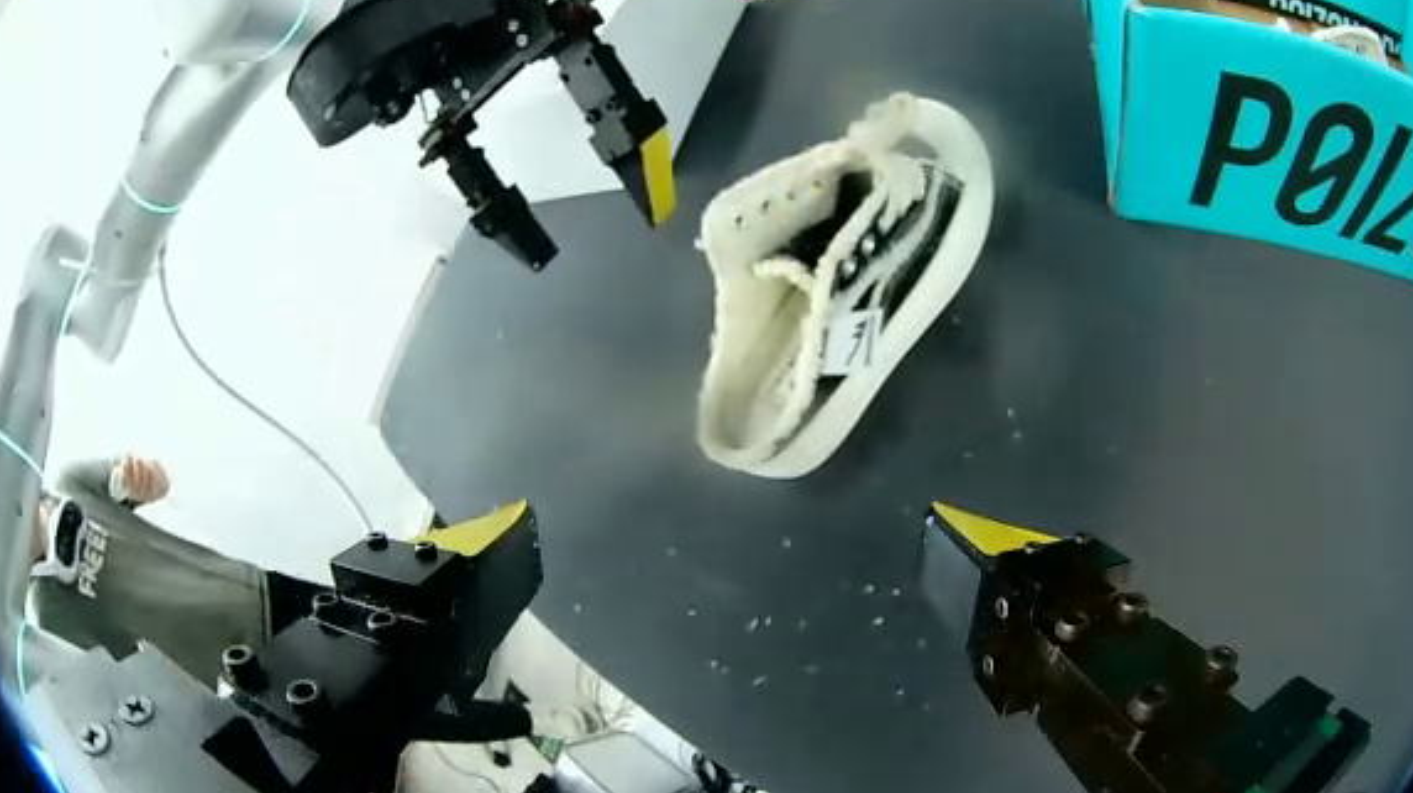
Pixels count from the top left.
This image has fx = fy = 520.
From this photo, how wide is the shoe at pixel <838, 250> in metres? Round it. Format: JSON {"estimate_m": 0.14}
